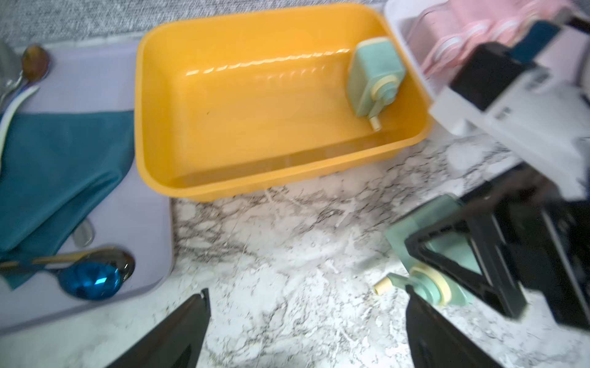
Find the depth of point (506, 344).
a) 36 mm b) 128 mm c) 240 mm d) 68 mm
c
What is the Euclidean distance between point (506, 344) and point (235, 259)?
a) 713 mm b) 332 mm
b
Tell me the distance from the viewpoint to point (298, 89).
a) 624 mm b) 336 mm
b
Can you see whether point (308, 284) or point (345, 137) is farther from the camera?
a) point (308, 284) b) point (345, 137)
b
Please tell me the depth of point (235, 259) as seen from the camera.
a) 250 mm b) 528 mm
a
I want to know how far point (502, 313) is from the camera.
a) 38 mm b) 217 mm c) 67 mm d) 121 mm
d
